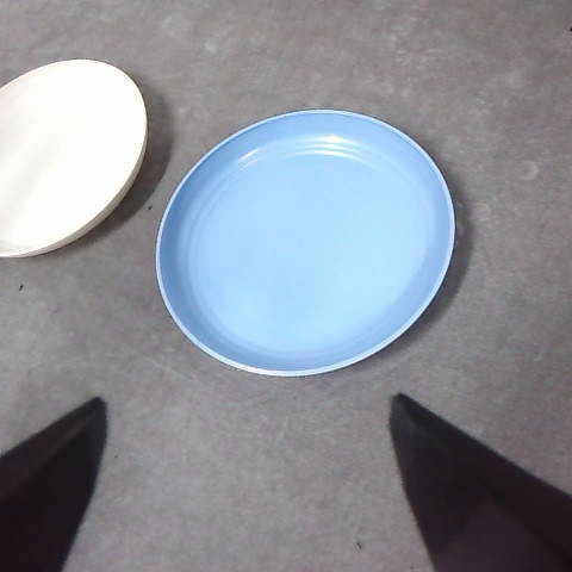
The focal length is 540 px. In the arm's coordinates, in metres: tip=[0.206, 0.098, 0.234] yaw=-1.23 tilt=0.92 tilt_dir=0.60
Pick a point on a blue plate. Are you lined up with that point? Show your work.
Blue plate: at (304, 241)
Spot straight below the gripper: (366, 514)
Offset right in the image: about -0.024 m
Offset up in the image: about 0.175 m
Image right, in the arm's axes = (cos(yaw), sin(yaw)) = (cos(-1.23), sin(-1.23)) = (0.334, -0.942)
Image up, in the arm's axes = (-sin(yaw), cos(yaw)) = (0.942, 0.334)
Move = offset right * image right + offset up * image up = -0.024 * (0.334, -0.942) + 0.175 * (0.942, 0.334) = (0.157, 0.081) m
New position = tip + move = (0.206, 0.098) + (0.157, 0.081) = (0.363, 0.179) m
Distance to move = sqrt(0.157^2 + 0.081^2) = 0.177 m
Lined up (within 0.02 m)? 0.177 >= 0.02, so no
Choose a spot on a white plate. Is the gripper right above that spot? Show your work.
White plate: at (42, 155)
Spot straight below the gripper: (366, 514)
Offset right in the image: about -0.254 m
Offset up in the image: about 0.298 m
Image right, in the arm's axes = (cos(yaw), sin(yaw)) = (cos(-1.23), sin(-1.23)) = (0.334, -0.942)
Image up, in the arm's axes = (-sin(yaw), cos(yaw)) = (0.942, 0.334)
Move = offset right * image right + offset up * image up = -0.254 * (0.334, -0.942) + 0.298 * (0.942, 0.334) = (0.196, 0.339) m
New position = tip + move = (0.206, 0.098) + (0.196, 0.339) = (0.402, 0.437) m
Distance to move = sqrt(0.196^2 + 0.339^2) = 0.392 m
Lined up (within 0.02 m)? 0.392 >= 0.02, so no
